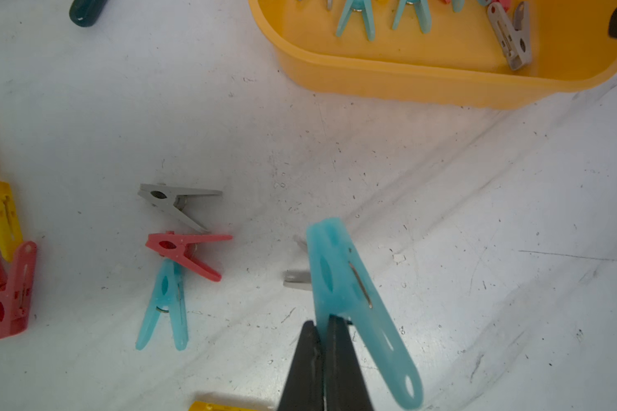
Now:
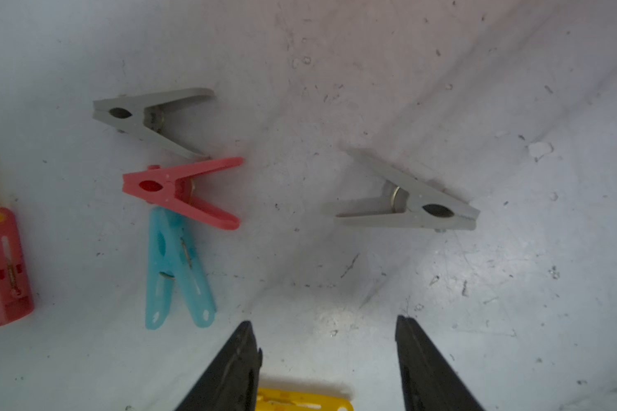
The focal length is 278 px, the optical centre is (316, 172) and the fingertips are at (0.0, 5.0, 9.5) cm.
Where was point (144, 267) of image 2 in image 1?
[144, 302]
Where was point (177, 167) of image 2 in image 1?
[189, 236]
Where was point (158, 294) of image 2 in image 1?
[148, 323]
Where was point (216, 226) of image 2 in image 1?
[206, 278]
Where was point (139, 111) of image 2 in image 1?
[172, 196]
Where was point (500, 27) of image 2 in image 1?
[385, 191]
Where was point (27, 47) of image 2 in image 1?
[94, 135]
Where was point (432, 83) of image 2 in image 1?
[349, 212]
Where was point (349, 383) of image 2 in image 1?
[274, 400]
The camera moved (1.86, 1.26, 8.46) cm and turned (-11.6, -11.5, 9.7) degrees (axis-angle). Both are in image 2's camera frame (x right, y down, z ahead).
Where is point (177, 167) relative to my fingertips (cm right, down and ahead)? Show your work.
In image 1: (189, 236)
Lens distortion: small
With the camera's turn undone = (189, 236) rotated by (11.6, 11.5, -9.7) degrees = (261, 191)
Disparity in x = 261 − 177 = 84 px
Pixels from centre = 261 − 316 = -55 px
Depth = (focal length × move right − pixels from centre × move ahead) / disparity = (278 × 1.86 − (-55) × 8.46) / 84 = (517.08 − (-465.3)) / 84 = 982.38 / 84 = 11.7 cm
Right of the camera = (x − centre x) × depth / focal length = (177 − 316) × 11.7 / 278 = -5.8 cm
Down from the camera = (y − centre y) × depth / focal length = (167 − 172) × 11.7 / 278 = -0.2 cm
Offset = (right, down, depth) − fingertips = (-5.8, -0.2, 11.7) − (0.0, 5.0, 9.5) = (-5.8, -5.2, 2.2) cm
Would closing now pinch that exact spot? no
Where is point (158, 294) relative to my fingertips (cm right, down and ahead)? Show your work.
In image 1: (148, 323)
Lens distortion: small
With the camera's turn undone = (148, 323) rotated by (11.6, 11.5, -9.7) degrees = (245, 265)
Disparity in x = 245 − 158 = 87 px
Pixels from centre = 245 − 316 = -71 px
Depth = (focal length × move right − pixels from centre × move ahead) / disparity = (278 × 1.86 − (-71) × 8.46) / 87 = (517.08 − (-600.66)) / 87 = 1117.74 / 87 = 12.8 cm
Right of the camera ≈ -7.3 cm
Down from the camera ≈ 5.3 cm
Offset = (right, down, depth) − fingertips = (-7.3, 5.3, 12.8) − (0.0, 5.0, 9.5) = (-7.3, 0.3, 3.3) cm
Would closing now pinch that exact spot? no
